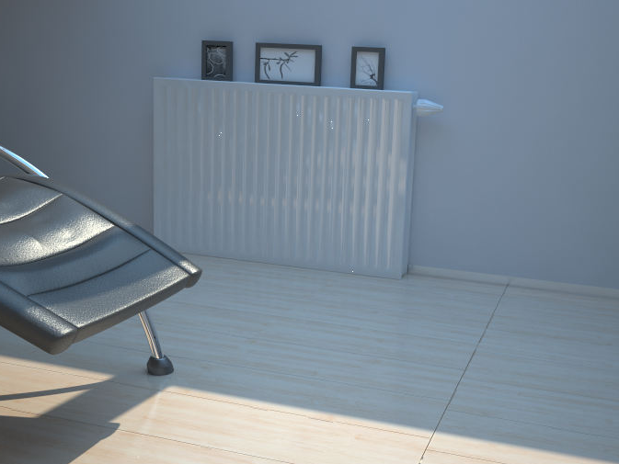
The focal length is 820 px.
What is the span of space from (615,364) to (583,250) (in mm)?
853

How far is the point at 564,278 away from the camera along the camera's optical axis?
3.36 m

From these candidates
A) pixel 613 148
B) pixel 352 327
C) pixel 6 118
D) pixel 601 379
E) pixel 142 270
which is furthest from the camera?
pixel 6 118

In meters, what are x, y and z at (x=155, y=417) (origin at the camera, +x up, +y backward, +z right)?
(-0.47, -2.09, -0.39)

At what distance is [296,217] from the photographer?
3601mm

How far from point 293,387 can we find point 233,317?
2.17 ft

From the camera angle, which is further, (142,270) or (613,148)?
(613,148)

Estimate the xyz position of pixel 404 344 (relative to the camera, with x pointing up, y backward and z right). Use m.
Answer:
(-0.37, -2.69, 0.31)

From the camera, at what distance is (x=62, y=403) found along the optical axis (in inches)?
85.0

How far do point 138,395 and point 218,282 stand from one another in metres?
1.16

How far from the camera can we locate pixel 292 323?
2.86 metres

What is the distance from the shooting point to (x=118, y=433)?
2000 mm

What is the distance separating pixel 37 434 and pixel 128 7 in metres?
2.41

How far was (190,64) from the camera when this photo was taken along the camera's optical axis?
3.78 m

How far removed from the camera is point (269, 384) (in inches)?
91.4

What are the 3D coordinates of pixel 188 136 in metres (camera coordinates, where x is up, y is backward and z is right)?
(0.43, -3.71, -0.55)

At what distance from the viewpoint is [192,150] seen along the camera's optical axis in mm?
3720

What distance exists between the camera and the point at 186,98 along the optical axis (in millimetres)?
3685

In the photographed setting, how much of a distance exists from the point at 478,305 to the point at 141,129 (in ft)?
6.00

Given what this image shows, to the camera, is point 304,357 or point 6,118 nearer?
point 304,357

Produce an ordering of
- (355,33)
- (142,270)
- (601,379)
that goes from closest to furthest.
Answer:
(142,270), (601,379), (355,33)

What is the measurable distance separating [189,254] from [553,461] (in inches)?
88.7

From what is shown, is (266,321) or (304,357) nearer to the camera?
(304,357)
